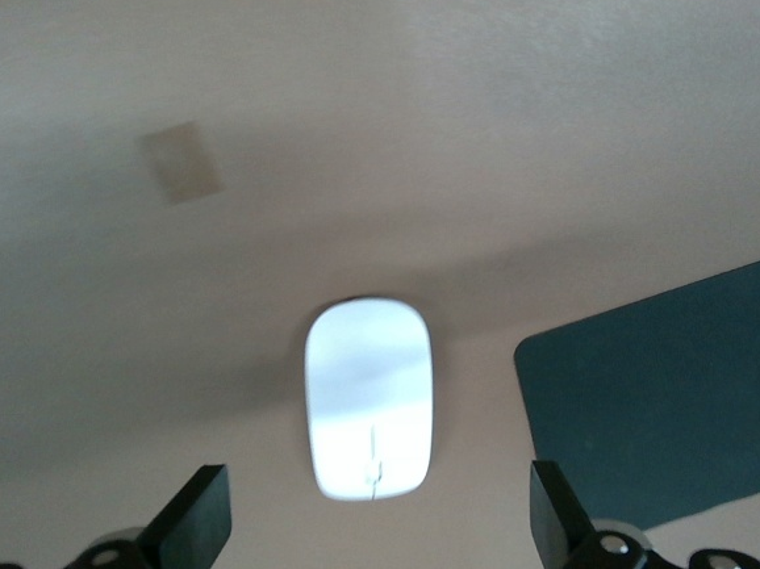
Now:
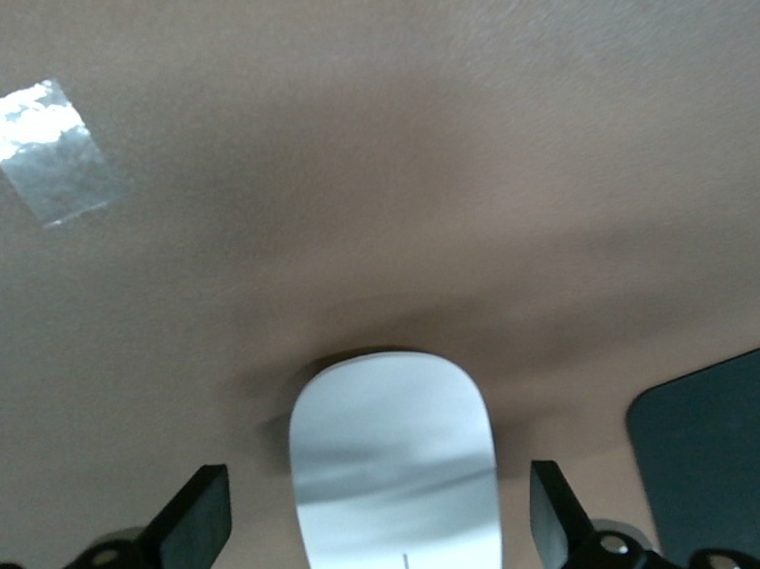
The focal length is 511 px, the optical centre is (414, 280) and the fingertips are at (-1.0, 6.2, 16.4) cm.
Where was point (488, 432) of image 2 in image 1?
[429, 354]
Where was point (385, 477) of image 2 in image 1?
[366, 373]
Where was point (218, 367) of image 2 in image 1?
[263, 303]
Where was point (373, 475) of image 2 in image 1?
[357, 371]
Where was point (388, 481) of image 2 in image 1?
[367, 375]
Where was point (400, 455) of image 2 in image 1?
[374, 361]
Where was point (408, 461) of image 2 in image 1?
[379, 364]
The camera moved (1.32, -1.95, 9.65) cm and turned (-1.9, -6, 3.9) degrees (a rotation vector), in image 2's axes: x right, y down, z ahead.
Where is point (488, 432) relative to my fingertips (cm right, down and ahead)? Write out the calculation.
Match in image 1: (429, 354)
Lens distortion: small
Without the rotation = (429, 354) rotated by (1.9, 6, -3.9) degrees = (487, 334)
Parallax in y = 334 - 432 = -98 px
Pixels from centre = 334 - 280 = 54 px
Depth = (focal length * move down - pixels from centre * move ahead) / parallax = (511 * (-1.95) - 54 * 9.65) / (-98) = (-996.45 - 521.1) / (-98) = -1517.55 / (-98) = 15.5 cm
Right of the camera = (x - centre x) * depth / focal length = (488 - 414) * 15.5 / 511 = 2.2 cm
Down from the camera = (y - centre y) * depth / focal length = (432 - 280) * 15.5 / 511 = 4.6 cm
Offset = (right, down, depth) - fingertips = (2.2, 4.6, 15.5) - (-1.0, 6.2, 16.4) = (3.2, -1.6, -0.9) cm
Between the fingers? maybe
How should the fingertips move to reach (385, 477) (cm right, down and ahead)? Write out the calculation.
Match in image 1: (366, 373)
Lens distortion: small
Without the rotation = (366, 373) rotated by (1.9, 6, -3.9) degrees = (426, 356)
Parallax in y = 356 - 477 = -121 px
Pixels from centre = 356 - 280 = 76 px
Depth = (focal length * move down - pixels from centre * move ahead) / parallax = (511 * (-1.95) - 76 * 9.65) / (-121) = (-996.45 - 733.4) / (-121) = -1729.85 / (-121) = 14.3 cm
Right of the camera = (x - centre x) * depth / focal length = (385 - 414) * 14.3 / 511 = -0.8 cm
Down from the camera = (y - centre y) * depth / focal length = (477 - 280) * 14.3 / 511 = 5.5 cm
Offset = (right, down, depth) - fingertips = (-0.8, 5.5, 14.3) - (-1.0, 6.2, 16.4) = (0.2, -0.7, -2.1) cm
Between the fingers? yes
